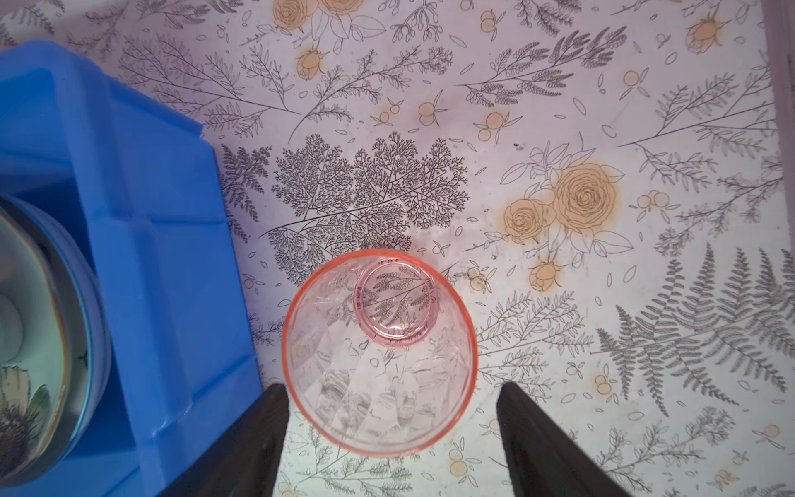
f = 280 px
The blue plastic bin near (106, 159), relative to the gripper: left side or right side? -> Left
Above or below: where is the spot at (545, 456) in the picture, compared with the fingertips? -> Below
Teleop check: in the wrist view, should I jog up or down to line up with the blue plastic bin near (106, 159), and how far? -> Up: 6.3 centimeters
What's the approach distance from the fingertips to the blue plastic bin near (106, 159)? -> Approx. 6.5 centimeters
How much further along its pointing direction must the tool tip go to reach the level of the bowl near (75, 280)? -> Approx. 10.0 centimeters
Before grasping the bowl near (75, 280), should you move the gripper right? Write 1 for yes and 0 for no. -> 0
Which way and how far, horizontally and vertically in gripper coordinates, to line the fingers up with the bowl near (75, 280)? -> Left: 21.5 centimeters and down: 2.0 centimeters
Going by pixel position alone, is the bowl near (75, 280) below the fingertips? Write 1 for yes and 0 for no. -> 0
